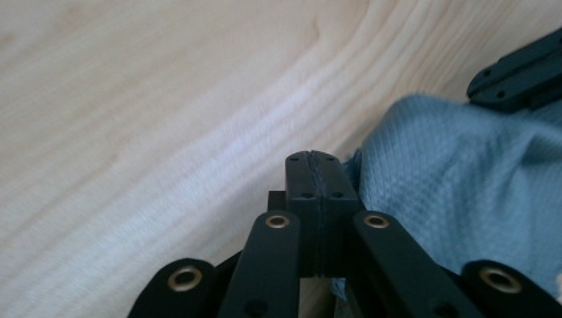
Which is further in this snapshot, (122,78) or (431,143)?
(122,78)

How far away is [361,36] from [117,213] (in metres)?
0.160

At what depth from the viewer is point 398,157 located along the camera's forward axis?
87mm

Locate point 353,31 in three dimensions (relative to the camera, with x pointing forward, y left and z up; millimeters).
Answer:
(173, -44, 77)

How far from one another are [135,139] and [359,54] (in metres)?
0.128

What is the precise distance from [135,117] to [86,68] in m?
0.041

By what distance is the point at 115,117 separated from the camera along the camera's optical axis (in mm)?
136

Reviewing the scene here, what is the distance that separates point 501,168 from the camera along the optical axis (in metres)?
0.104

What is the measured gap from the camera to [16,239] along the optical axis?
0.362ft

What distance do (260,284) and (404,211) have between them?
0.177 feet

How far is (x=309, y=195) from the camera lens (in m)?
0.082

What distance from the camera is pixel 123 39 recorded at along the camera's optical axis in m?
0.155

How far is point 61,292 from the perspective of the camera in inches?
4.12

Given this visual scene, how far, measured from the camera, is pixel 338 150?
5.47 inches

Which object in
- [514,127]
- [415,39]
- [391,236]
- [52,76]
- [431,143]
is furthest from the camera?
[415,39]

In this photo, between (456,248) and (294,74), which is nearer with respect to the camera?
(456,248)

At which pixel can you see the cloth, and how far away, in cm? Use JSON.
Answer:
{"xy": [463, 192], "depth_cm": 8.6}

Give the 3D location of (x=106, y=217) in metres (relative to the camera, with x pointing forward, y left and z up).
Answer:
(0.117, 0.071, -0.024)
